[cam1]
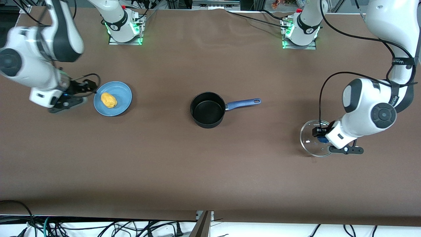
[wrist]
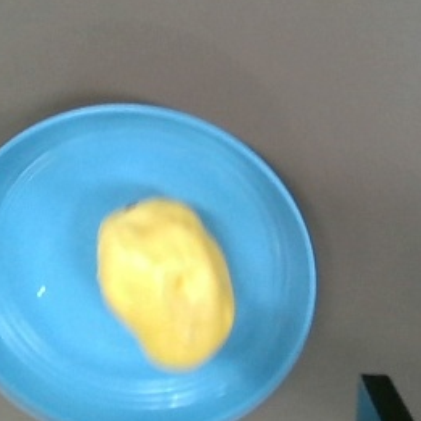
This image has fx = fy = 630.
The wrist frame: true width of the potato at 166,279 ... 2.4 inches
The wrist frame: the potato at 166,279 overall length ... 3.4 inches
